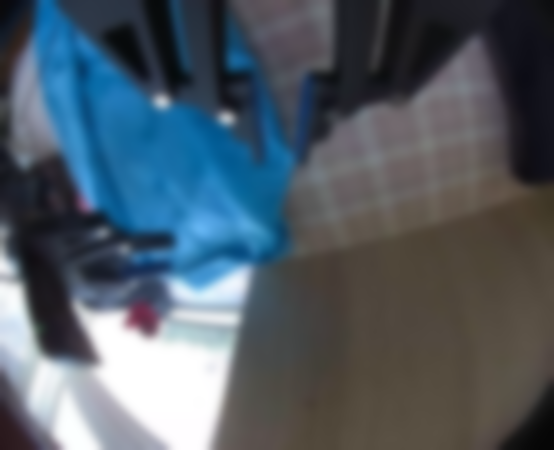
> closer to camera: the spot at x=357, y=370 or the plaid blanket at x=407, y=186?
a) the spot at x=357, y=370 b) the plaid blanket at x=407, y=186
a
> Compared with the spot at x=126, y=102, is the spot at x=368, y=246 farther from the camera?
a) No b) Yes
b
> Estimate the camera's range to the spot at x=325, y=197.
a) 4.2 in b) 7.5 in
b
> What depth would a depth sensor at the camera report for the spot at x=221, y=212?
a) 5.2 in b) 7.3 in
b
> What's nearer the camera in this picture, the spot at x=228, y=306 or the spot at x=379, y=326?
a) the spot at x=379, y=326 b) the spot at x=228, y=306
a
